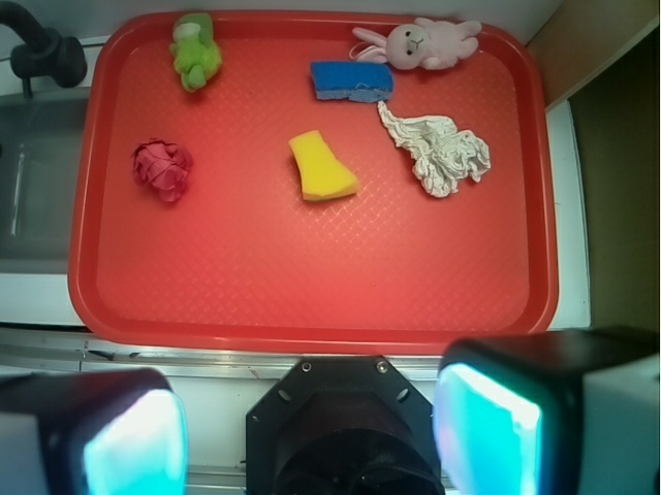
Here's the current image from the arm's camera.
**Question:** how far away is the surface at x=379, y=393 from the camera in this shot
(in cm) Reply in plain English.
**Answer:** Along the camera's viewing axis, the surface at x=379, y=393 is 25.6 centimetres out.

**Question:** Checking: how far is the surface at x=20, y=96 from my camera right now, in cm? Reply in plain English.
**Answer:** From the viewpoint of this photo, the surface at x=20, y=96 is 29.8 centimetres away.

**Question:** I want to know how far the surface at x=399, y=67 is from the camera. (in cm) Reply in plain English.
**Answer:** From the lens, the surface at x=399, y=67 is about 29.6 centimetres away.

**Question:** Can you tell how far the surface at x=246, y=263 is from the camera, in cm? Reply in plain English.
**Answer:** The estimated depth of the surface at x=246, y=263 from the camera is 28.6 centimetres.

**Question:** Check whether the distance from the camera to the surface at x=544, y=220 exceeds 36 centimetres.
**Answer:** no

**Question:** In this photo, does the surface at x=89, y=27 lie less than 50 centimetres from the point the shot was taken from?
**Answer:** yes

